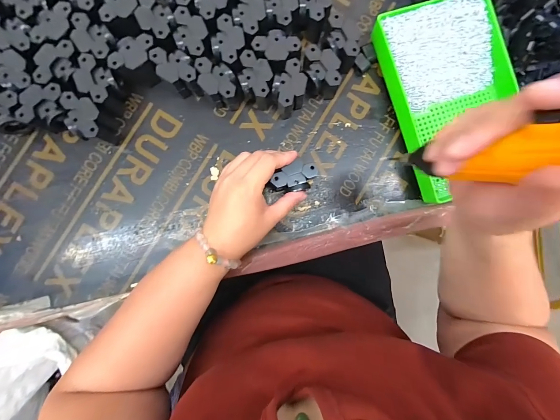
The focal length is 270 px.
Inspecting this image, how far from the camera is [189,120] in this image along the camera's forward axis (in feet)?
1.181

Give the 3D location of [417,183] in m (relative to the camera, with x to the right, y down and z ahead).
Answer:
(0.186, -0.035, 0.351)

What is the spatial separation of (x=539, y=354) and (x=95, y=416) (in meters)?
0.425

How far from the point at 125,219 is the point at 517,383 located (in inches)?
17.16

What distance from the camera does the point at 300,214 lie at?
35.8cm

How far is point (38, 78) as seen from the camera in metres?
0.316

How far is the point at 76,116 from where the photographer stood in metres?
0.320

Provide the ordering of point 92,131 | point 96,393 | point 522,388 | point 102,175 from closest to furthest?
1. point 522,388
2. point 96,393
3. point 92,131
4. point 102,175

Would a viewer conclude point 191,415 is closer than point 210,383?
Yes

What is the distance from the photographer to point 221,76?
324 mm

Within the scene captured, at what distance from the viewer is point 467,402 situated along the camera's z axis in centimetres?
20.0

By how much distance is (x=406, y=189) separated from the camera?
358 mm

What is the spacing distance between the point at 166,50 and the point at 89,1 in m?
0.098

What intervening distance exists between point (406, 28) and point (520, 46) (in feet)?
0.506

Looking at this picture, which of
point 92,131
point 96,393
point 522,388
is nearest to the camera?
point 522,388

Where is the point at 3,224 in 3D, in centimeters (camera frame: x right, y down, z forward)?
(-34.0, 1.8, 35.1)

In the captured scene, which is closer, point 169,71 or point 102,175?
point 169,71

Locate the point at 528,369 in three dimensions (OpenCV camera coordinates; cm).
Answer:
(21.5, 13.7, 22.0)

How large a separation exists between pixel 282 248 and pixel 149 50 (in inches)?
11.07

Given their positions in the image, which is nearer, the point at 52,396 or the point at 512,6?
the point at 52,396

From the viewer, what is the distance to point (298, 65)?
320 millimetres

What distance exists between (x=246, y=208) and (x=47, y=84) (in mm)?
267

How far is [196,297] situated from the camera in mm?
304
